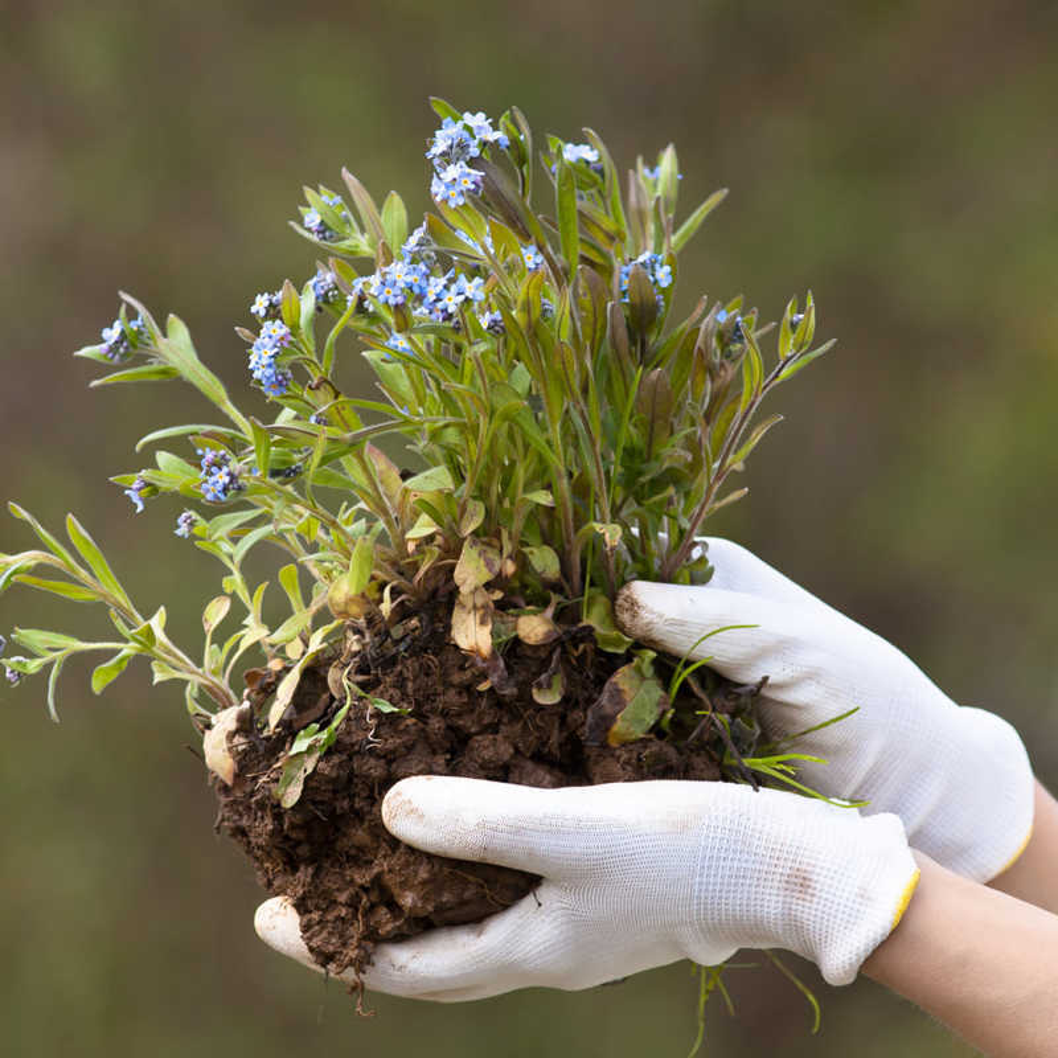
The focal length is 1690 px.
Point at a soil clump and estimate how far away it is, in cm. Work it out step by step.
Location: (427, 742)
Opposite edges: (245, 849), (753, 691)
Size in the image = sqrt((753 - 245)^2 + (849 - 691)^2) = 532 px
Real size ≈ 17.0 cm
Distance from the camera = focal length * real size / size in the image = 1690 * 17.0 / 532 = 54.0 cm
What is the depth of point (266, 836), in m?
0.54
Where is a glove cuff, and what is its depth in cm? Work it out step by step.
Location: (862, 897)
Opposite edges: (827, 981), (895, 816)
Size in the image = sqrt((895 - 827)^2 + (981 - 816)^2) = 178 px
Real size ≈ 5.6 cm
Distance from the camera = focal length * real size / size in the image = 1690 * 5.6 / 178 = 53.2 cm
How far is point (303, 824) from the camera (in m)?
0.54
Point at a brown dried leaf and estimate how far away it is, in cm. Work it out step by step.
Location: (220, 742)
Opposite edges: (217, 776), (229, 706)
Size in the image = sqrt((229 - 217)^2 + (776 - 706)^2) = 71 px
Real size ≈ 2.3 cm
Distance from the camera = focal length * real size / size in the image = 1690 * 2.3 / 71 = 54.7 cm
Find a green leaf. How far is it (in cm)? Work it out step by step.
Location: (568, 214)
Opposite edges: (561, 158), (571, 274)
Size in the image = sqrt((571 - 561)^2 + (274 - 158)^2) = 116 px
Real size ≈ 3.5 cm
Distance from the camera = focal length * real size / size in the image = 1690 * 3.5 / 116 = 51.0 cm
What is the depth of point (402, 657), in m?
0.54
